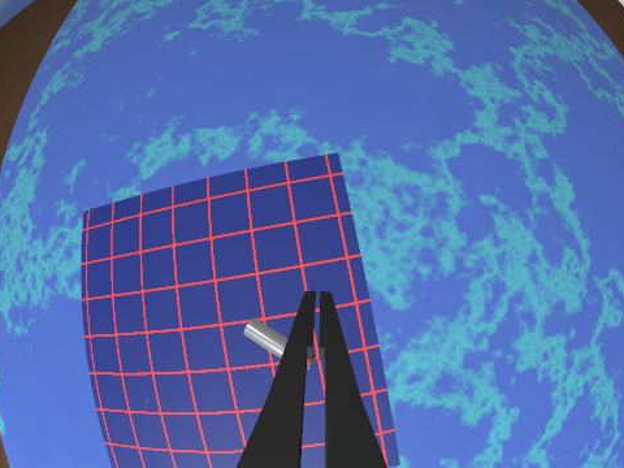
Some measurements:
What's the camera's distance to the battery at pixel x=268, y=338? Measure in centimetres.

19.5 centimetres

Give the depth of pixel x=419, y=173 relative to the camera. Measure in centimetres.

23.7 centimetres

Need depth of pixel x=65, y=411 from the camera. Measure in centimetres.

19.6 centimetres

please estimate depth for pixel x=334, y=63
Measure in centimetres.

27.3 centimetres

